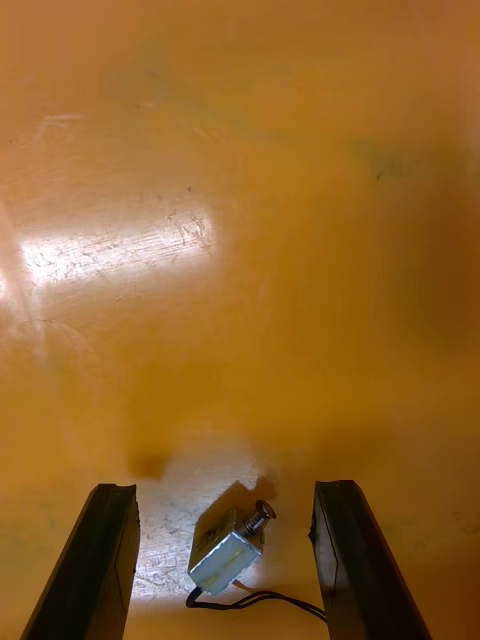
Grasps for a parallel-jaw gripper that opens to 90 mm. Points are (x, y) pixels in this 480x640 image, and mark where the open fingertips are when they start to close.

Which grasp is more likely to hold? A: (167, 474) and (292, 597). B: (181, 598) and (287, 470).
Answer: A

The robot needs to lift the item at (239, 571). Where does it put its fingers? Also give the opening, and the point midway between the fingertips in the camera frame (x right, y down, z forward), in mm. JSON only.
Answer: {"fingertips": [[188, 498], [276, 573]], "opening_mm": 35, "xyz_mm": [1, 65, 112]}

